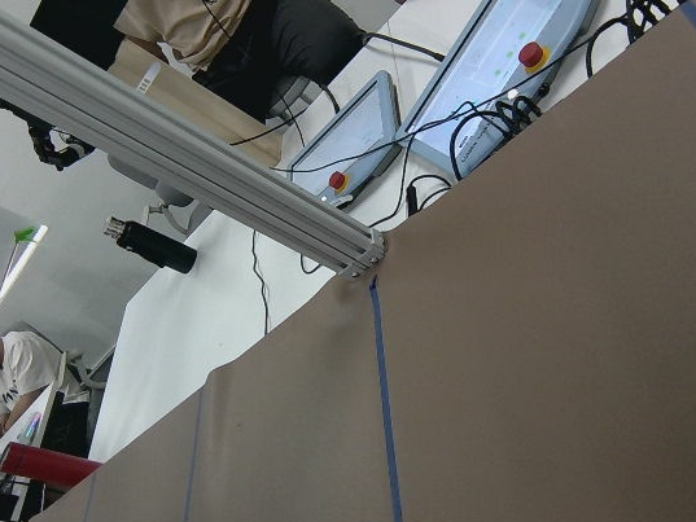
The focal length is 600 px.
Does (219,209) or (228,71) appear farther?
(228,71)

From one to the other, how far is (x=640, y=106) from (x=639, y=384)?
23.9cm

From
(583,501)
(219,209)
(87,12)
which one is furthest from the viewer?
(87,12)

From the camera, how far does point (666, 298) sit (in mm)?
412

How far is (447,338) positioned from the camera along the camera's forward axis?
563 millimetres

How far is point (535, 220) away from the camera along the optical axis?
0.538m

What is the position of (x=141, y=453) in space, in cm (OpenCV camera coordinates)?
(-35.0, 32.8, 102.1)

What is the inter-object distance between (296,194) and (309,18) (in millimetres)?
964

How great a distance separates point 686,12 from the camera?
1.645 ft

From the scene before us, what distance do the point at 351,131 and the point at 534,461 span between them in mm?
757

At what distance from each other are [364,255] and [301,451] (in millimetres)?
231

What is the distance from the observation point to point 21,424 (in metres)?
2.289

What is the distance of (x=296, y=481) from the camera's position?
656mm

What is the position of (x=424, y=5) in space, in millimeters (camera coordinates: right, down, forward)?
(144, -479, 1126)

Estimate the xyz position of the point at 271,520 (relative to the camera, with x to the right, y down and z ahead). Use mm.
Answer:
(-84, 286, 660)

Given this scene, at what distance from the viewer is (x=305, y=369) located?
0.734 m

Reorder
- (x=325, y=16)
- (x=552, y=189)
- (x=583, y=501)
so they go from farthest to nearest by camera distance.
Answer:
(x=325, y=16) > (x=552, y=189) > (x=583, y=501)

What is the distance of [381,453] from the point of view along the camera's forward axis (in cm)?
56.8

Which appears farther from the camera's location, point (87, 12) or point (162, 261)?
point (162, 261)

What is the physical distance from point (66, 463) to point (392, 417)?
1.035 m

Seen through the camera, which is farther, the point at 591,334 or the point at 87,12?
the point at 87,12

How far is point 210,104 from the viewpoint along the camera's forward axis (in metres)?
1.313

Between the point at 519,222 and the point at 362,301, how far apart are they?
218mm
